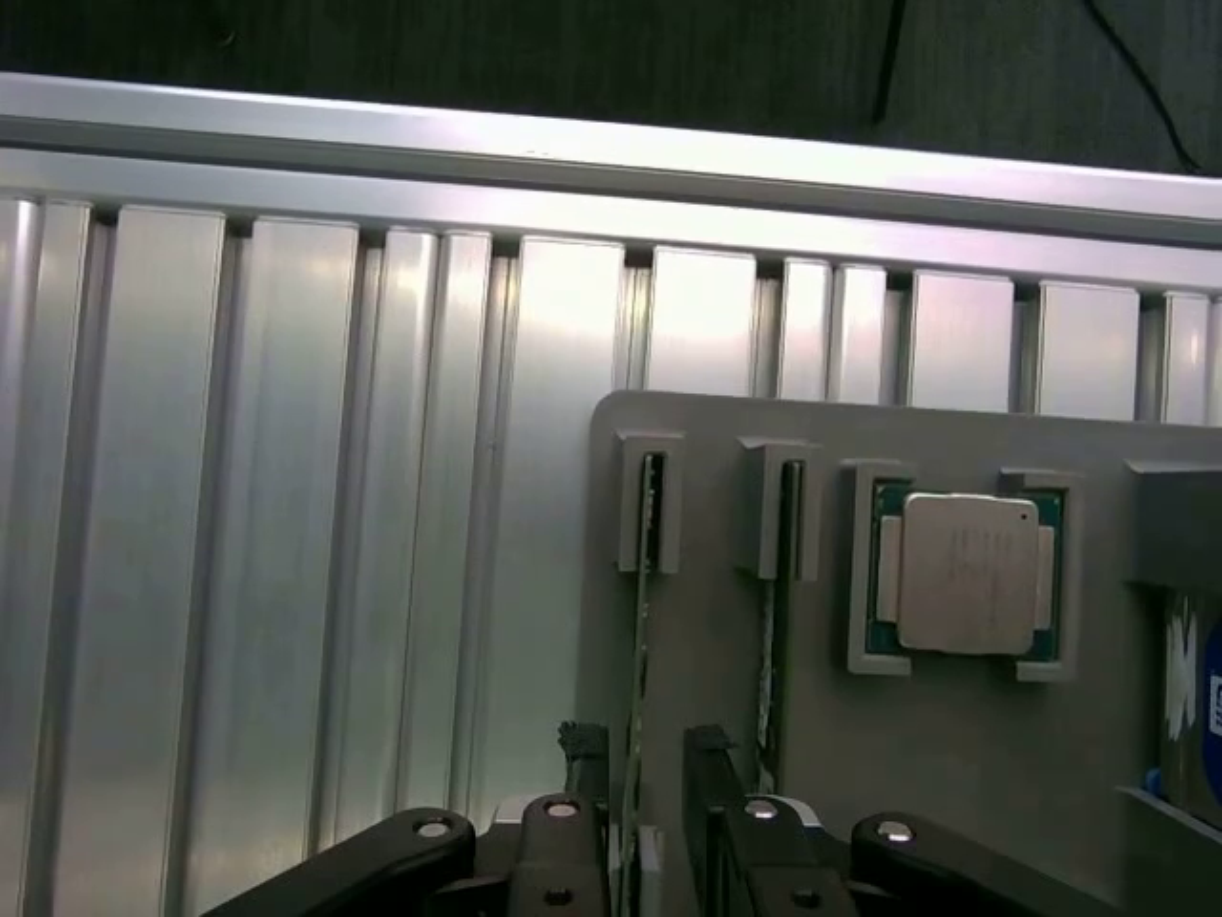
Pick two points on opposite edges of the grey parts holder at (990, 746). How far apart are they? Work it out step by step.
Physical size ~ 17.1 cm
Edge pixels: (581, 622), (1161, 664)
Size in pixels = sqrt((1161 - 581)**2 + (664 - 622)**2) = 582 px
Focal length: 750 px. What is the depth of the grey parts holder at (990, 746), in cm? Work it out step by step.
Distance = focal length * physical size / size in pixels = 750 * 17.1 / 582 = 22.0 cm
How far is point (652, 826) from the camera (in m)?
0.209
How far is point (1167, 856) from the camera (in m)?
0.201
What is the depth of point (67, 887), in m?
0.211
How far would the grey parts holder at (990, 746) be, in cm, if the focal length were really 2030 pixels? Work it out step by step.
Distance = focal length * physical size / size in pixels = 2030 * 17.1 / 582 = 59.6 cm
